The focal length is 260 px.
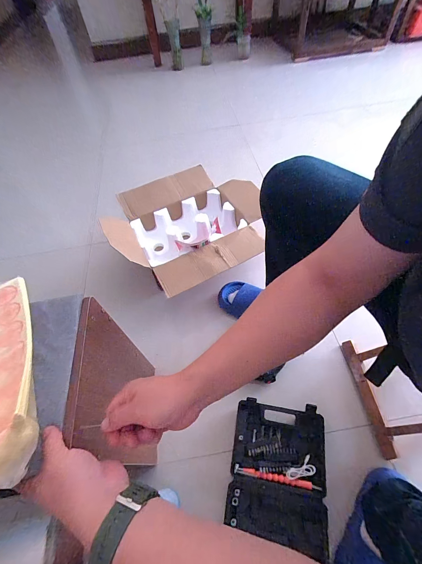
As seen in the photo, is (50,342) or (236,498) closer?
(50,342)

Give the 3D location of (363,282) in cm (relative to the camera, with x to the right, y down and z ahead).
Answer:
(18.3, 0.1, 31.8)

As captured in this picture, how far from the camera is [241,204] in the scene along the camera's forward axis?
1031 mm

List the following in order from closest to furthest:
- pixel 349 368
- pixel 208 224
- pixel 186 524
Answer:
pixel 186 524 → pixel 349 368 → pixel 208 224

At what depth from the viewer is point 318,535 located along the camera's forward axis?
1.701 feet

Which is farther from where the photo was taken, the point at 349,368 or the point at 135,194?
the point at 135,194

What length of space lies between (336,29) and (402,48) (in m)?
0.536

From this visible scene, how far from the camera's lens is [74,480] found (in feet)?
0.865

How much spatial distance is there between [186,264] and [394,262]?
584 millimetres

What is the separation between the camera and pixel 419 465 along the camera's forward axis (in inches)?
22.23

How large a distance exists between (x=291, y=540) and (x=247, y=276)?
23.94 inches

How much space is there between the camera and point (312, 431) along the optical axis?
640 millimetres

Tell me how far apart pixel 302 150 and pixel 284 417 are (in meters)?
2.000

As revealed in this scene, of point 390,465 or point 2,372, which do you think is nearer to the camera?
point 2,372

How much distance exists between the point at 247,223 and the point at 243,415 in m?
0.580

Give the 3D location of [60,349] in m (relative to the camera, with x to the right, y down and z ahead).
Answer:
(-0.216, 0.096, 0.381)

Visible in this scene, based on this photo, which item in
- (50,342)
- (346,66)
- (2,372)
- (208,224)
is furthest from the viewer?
(346,66)

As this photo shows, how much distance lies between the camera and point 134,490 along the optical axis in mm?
268

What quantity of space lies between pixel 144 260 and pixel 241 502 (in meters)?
0.654

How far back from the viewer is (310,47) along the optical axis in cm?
187.2

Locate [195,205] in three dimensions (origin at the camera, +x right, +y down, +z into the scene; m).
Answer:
(-0.060, -0.294, 1.016)

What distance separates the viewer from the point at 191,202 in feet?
3.287

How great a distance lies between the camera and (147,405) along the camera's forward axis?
32.1cm
